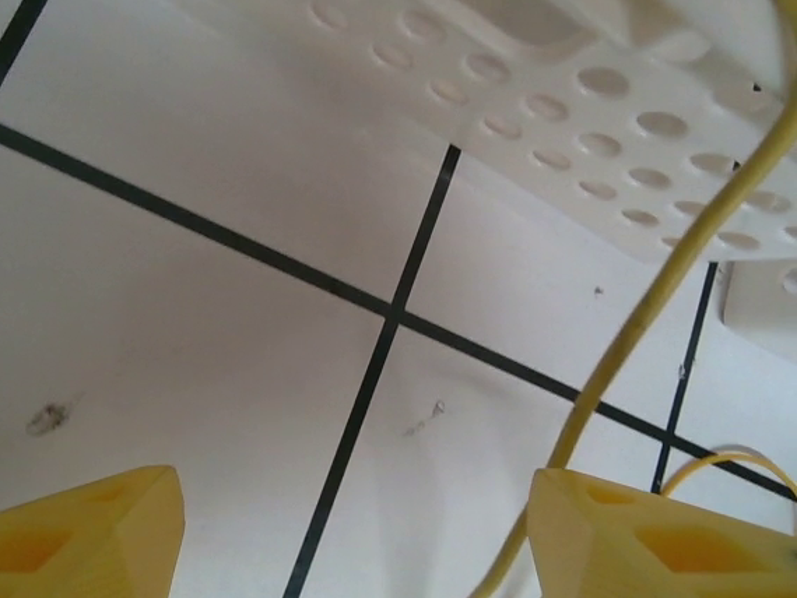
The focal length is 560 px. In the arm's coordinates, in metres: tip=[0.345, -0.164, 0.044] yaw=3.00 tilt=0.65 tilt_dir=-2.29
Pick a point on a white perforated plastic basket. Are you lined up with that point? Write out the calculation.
White perforated plastic basket: at (611, 101)
Spot straight below the gripper: (293, 453)
Offset right in the image ≈ 0.054 m
Offset up in the image ≈ 0.074 m
Image right, in the arm's axes = (cos(yaw), sin(yaw)) = (cos(3.00), sin(3.00)) = (-0.990, 0.141)
Image up, in the arm's axes = (-sin(yaw), cos(yaw)) = (-0.141, -0.990)
Move = offset right · image right + offset up · image up = 0.054 · (-0.990, 0.141) + 0.074 · (-0.141, -0.990) = (-0.064, -0.066) m
Target = tip + move = (0.345, -0.164) + (-0.064, -0.066) = (0.281, -0.230) m
Distance to move = √((-0.064)² + (-0.066)²) = 0.092 m
Lined up (within 0.02 m)? 0.092 ≥ 0.02, so no
